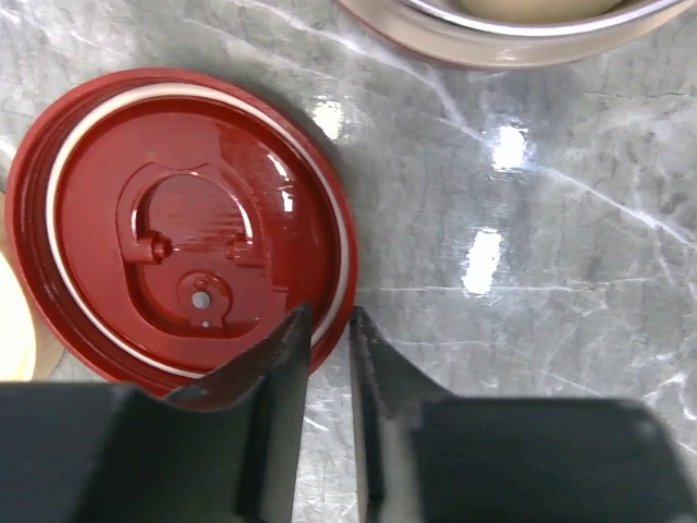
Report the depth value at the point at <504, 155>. 137 mm.
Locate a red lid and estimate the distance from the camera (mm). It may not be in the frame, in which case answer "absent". <180, 234>, 149 mm
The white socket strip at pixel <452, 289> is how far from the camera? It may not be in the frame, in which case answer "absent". absent
